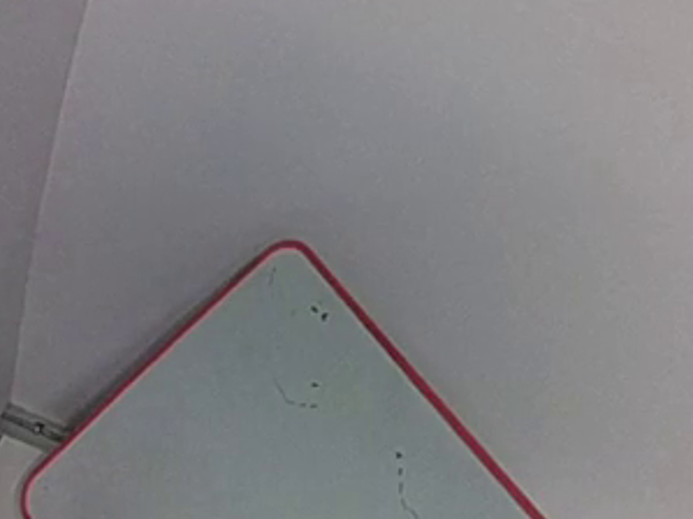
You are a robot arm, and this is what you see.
Question: Work out how far the surface at (x=219, y=186) is from the camera's viewpoint. (in mm) Leave out the unit.
Answer: 567

Question: Is the surface at (x=432, y=446) or is the surface at (x=534, y=258) the farther one from the camera?
Answer: surface at (x=534, y=258)

Question: What's the camera depth reading for the surface at (x=462, y=137)? (in mm) Leave out the unit.
Answer: 528

Question: Tell me how far into the scene the surface at (x=457, y=163) sits, measured from the camera. (in mm) Leave out the unit.
Answer: 537

Question: The surface at (x=142, y=457) is how far from the camera? (in mm) Leave out the unit.
Answer: 529

Question: Tell me the distance between the camera and the surface at (x=529, y=246). (in mm) Leave out the unit.
Answer: 561

Question: How far off is the surface at (x=142, y=457) from the surface at (x=457, y=163)? (in mm) Leave out the unit.
Answer: 300

